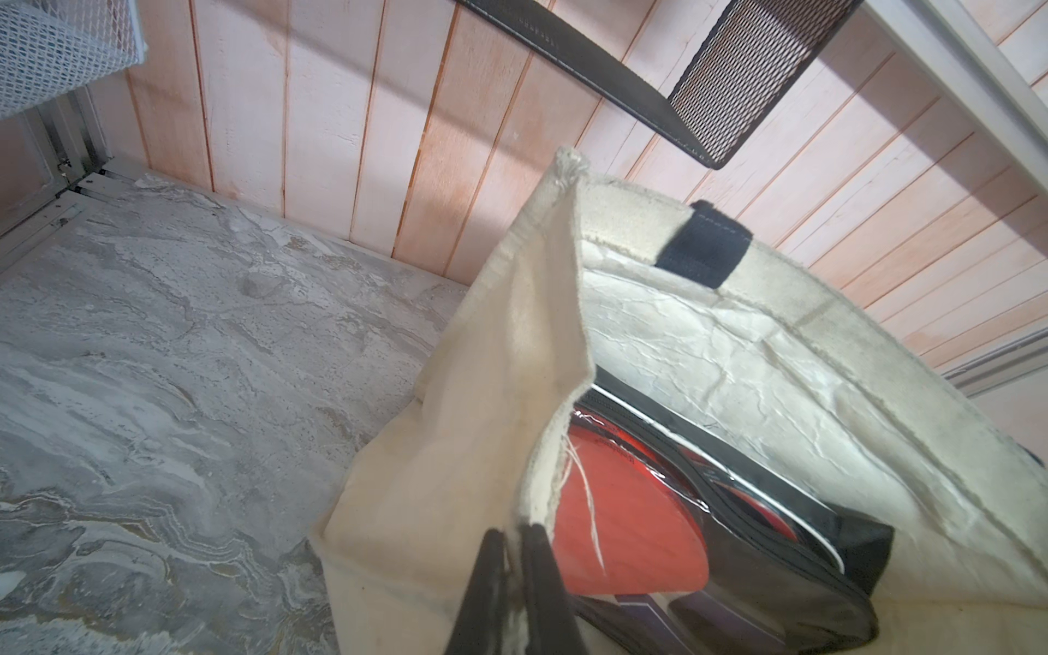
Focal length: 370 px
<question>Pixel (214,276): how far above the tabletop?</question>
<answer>0.0cm</answer>
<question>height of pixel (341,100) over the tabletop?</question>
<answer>12.6cm</answer>
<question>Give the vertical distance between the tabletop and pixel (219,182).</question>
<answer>0.0cm</answer>
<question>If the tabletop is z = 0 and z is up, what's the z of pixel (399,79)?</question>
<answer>16.2cm</answer>
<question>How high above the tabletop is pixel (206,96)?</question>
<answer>8.1cm</answer>
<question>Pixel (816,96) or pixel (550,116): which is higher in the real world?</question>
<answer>Pixel (816,96)</answer>
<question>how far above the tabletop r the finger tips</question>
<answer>20.0cm</answer>
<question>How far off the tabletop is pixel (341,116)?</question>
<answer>11.3cm</answer>
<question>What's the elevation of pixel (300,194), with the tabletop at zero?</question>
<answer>2.4cm</answer>
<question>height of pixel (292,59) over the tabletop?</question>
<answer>13.9cm</answer>
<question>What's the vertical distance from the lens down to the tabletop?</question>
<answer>29.6cm</answer>
